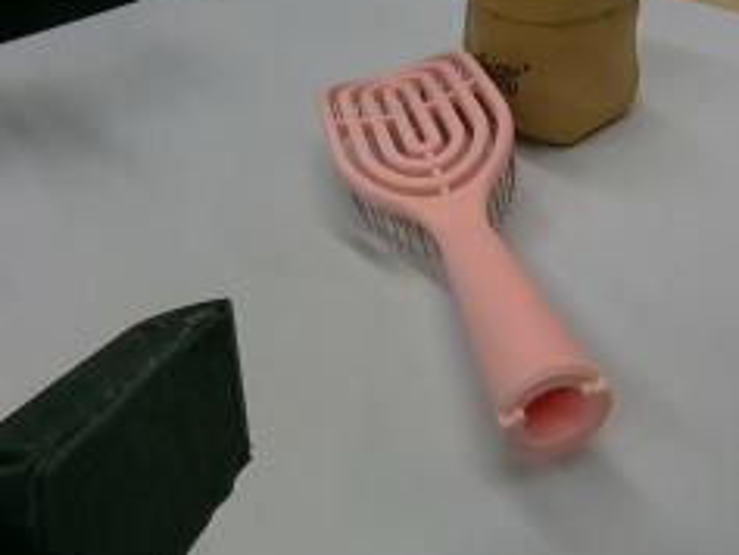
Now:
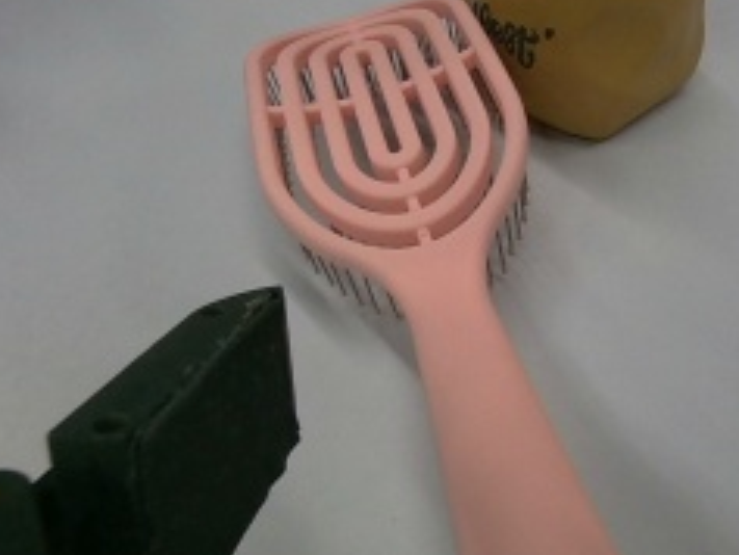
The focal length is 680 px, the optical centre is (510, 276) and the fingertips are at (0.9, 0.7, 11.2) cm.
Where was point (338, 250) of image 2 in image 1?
[387, 200]
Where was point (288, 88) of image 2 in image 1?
[348, 110]
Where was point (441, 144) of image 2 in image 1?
[454, 137]
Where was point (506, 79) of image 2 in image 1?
[498, 94]
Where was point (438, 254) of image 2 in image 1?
[454, 199]
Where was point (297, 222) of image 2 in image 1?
[362, 184]
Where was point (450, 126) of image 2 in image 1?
[460, 126]
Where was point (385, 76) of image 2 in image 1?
[414, 100]
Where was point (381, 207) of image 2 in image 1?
[416, 173]
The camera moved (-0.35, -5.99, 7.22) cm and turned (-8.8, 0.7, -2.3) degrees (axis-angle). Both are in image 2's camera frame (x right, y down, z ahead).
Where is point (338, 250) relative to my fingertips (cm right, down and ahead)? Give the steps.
Match in image 1: (387, 200)
Lens distortion: small
Corrected for the turn = (387, 200) rotated by (8.8, -0.7, 2.3) degrees = (380, 86)
Parallax in y = 86 - 250 = -164 px
Pixels from centre = 86 - 276 = -190 px
Depth = (focal length · move down - pixels from centre · move ahead) / parallax = (680 · (-5.99) - (-190) · 7.22) / (-164) = (-4073.2 - (-1371.8)) / (-164) = -2701.4 / (-164) = 16.5 cm
Right of the camera = (x - centre x) · depth / focal length = (338 - 510) · 16.5 / 680 = -4.2 cm
Down from the camera = (y - centre y) · depth / focal length = (250 - 276) · 16.5 / 680 = -0.6 cm
Offset = (right, down, depth) - fingertips = (-4.2, -0.6, 16.5) - (0.9, 0.7, 11.2) = (-5.1, -1.3, 5.3) cm
Between the fingers? no
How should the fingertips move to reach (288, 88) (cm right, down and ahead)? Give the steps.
Match in image 1: (348, 110)
Lens distortion: small
Corrected for the turn = (348, 110) rotated by (8.8, -0.7, 2.3) degrees = (340, -14)
Parallax in y = -14 - 88 = -102 px
Pixels from centre = -14 - 276 = -290 px
Depth = (focal length · move down - pixels from centre · move ahead) / parallax = (680 · (-5.99) - (-290) · 7.22) / (-102) = (-4073.2 - (-2093.8)) / (-102) = -1979.4 / (-102) = 19.4 cm
Right of the camera = (x - centre x) · depth / focal length = (288 - 510) · 19.4 / 680 = -6.3 cm
Down from the camera = (y - centre y) · depth / focal length = (88 - 276) · 19.4 / 680 = -5.4 cm
Offset = (right, down, depth) - fingertips = (-6.3, -5.4, 19.4) - (0.9, 0.7, 11.2) = (-7.2, -6.1, 8.2) cm
Between the fingers? no
